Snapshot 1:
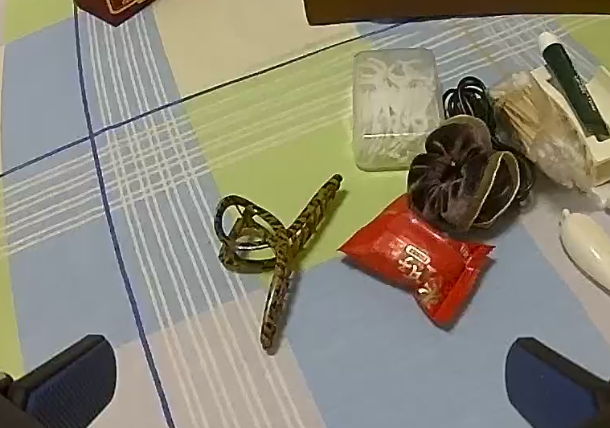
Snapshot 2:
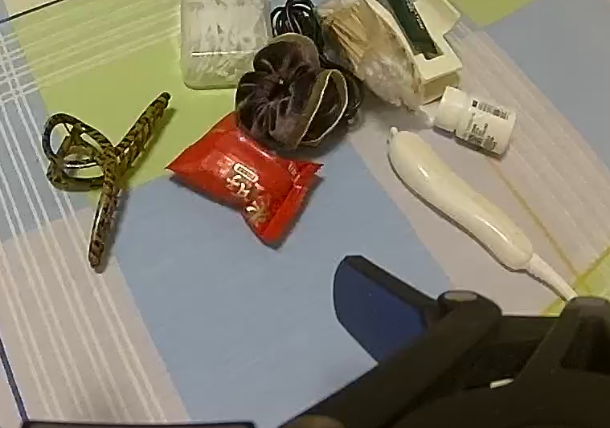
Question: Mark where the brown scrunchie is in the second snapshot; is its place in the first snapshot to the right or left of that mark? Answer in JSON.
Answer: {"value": "right"}

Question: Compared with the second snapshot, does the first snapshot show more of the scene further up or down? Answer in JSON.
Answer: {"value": "up"}

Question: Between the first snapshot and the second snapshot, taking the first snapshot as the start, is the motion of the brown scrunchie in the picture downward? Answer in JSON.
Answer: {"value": "no"}

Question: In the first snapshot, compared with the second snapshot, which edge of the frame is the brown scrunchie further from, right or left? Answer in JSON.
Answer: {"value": "left"}

